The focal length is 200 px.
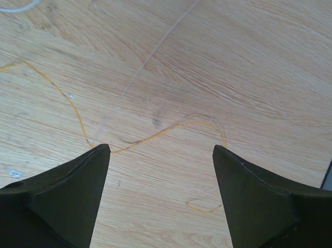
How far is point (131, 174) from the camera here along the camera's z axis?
25.9 centimetres

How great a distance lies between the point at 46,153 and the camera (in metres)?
0.23

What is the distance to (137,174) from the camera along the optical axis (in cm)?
26.1

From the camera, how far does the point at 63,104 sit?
8.89 inches

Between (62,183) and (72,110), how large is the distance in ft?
0.54

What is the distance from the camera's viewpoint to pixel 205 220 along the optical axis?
11.79 inches

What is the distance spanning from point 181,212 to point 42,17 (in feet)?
0.95

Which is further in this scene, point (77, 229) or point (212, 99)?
point (212, 99)

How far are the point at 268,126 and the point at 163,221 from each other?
8.00 inches

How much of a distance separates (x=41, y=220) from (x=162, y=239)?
25.6 centimetres

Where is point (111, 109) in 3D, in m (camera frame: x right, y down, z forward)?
(-0.065, -0.018, 0.239)

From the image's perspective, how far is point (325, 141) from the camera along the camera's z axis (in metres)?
0.33

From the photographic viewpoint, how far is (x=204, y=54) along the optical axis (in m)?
0.25

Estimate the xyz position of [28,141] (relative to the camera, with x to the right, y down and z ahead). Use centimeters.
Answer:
(-15.4, 1.7, 22.4)

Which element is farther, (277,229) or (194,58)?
(194,58)

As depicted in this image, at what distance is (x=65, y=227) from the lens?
0.09 metres

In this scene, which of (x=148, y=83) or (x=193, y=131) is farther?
(x=193, y=131)
